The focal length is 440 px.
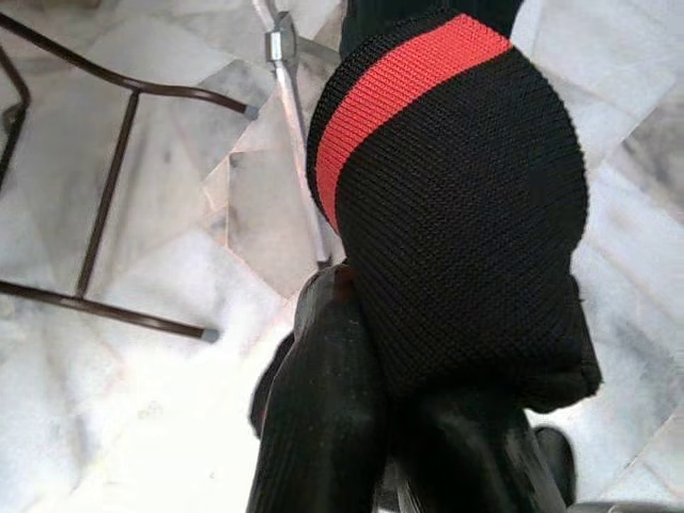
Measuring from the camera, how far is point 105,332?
837 mm

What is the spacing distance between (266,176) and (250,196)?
50mm

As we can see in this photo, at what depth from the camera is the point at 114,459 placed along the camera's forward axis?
763 millimetres

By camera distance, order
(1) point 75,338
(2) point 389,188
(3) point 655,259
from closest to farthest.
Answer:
(2) point 389,188, (3) point 655,259, (1) point 75,338

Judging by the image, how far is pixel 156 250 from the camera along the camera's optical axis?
2.854 feet

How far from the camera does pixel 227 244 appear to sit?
0.839 m

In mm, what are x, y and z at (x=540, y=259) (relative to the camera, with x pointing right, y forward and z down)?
(27, 60, 1)

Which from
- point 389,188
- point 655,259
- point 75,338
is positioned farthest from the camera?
point 75,338

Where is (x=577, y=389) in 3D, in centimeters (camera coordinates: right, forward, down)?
(3.5, 6.4, 2.1)

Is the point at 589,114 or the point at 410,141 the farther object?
the point at 589,114

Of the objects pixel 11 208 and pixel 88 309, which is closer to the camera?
pixel 88 309

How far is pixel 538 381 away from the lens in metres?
0.061

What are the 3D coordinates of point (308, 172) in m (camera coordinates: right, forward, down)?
(-0.007, 0.084, -0.015)

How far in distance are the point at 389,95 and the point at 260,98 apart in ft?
3.032

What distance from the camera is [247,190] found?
0.866 m

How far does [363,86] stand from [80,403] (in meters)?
0.945

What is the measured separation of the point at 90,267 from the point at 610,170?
92.6 centimetres

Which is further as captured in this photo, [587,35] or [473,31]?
[587,35]

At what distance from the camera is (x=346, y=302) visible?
2.70 inches

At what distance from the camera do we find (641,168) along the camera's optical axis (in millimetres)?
746

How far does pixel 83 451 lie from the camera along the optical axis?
30.67 inches

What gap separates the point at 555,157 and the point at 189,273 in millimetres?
844

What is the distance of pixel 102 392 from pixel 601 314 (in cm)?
88.3
